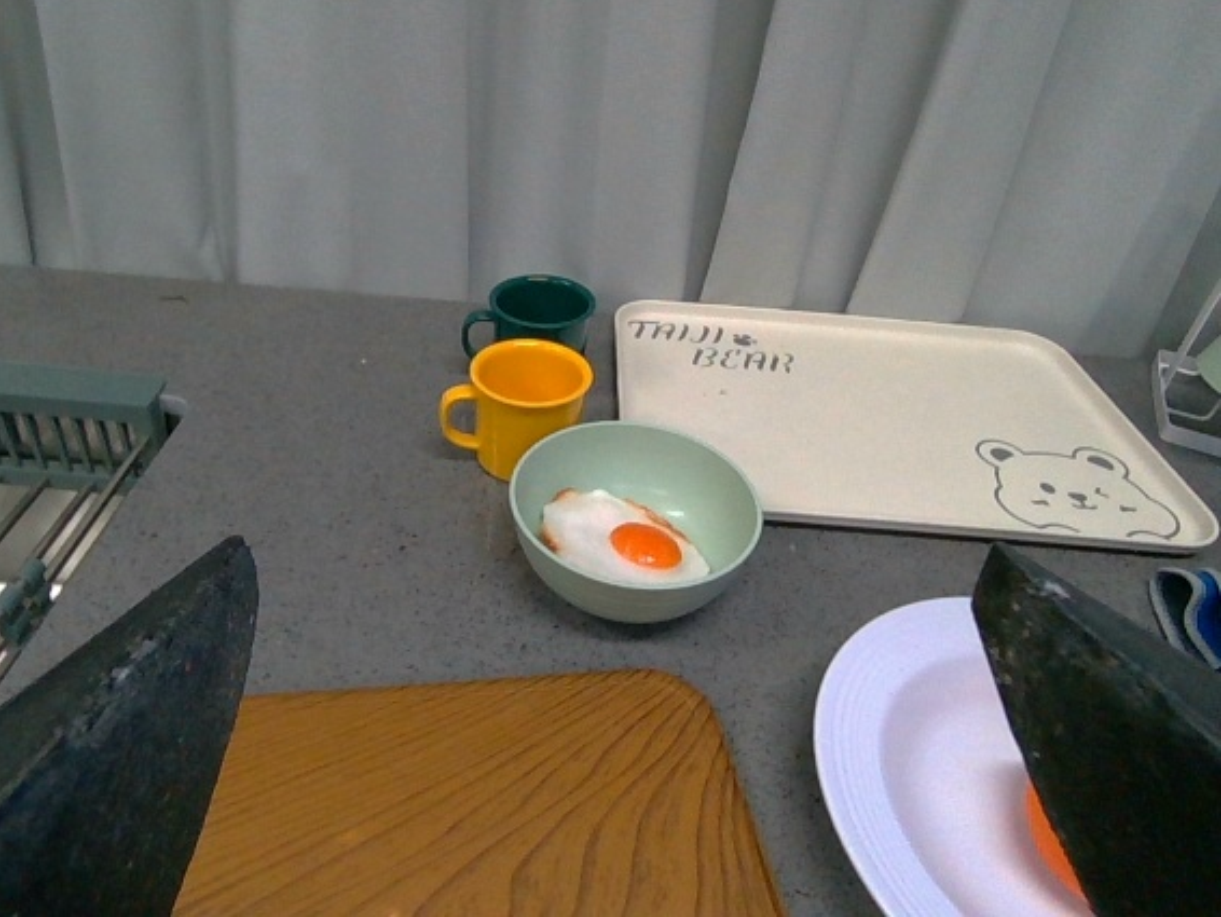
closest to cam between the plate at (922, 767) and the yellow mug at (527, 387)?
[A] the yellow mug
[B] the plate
[B]
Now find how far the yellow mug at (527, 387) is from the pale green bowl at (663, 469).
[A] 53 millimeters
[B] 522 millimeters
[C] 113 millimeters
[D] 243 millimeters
[C]
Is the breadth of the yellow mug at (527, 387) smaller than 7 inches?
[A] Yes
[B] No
[A]
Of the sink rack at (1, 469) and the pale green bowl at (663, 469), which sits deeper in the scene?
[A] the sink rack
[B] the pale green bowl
[A]
